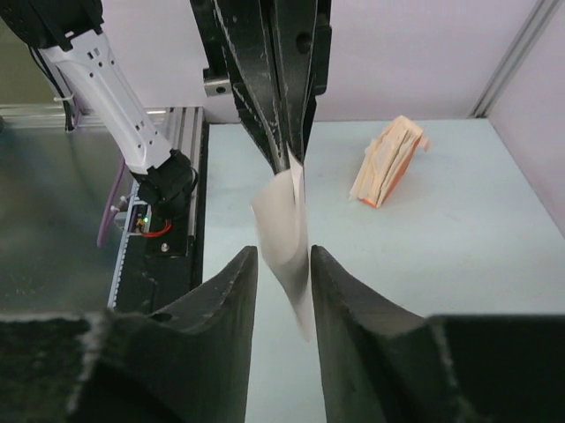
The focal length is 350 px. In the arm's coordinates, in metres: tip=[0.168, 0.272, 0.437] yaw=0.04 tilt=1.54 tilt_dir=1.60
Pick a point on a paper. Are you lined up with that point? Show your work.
Paper: pixel (279, 206)
Spot straight below the gripper: (283, 252)
Offset right in the image ~ -0.003 m
Offset up in the image ~ 0.010 m
Image right, in the arm's axes = (cos(yaw), sin(yaw)) = (cos(0.04), sin(0.04)) = (0.999, 0.040)
Image up, in the arm's axes = (-sin(yaw), cos(yaw)) = (-0.040, 0.999)
Move = offset right * image right + offset up * image up = -0.003 * (0.999, 0.040) + 0.010 * (-0.040, 0.999) = (-0.003, 0.010) m
Goal = tip + move = (0.168, 0.272) + (-0.003, 0.010) = (0.165, 0.282) m
Length of the move = sqrt((-0.003)**2 + 0.010**2) = 0.010 m
Lined up (within 0.02 m)? 0.010 < 0.02, so yes
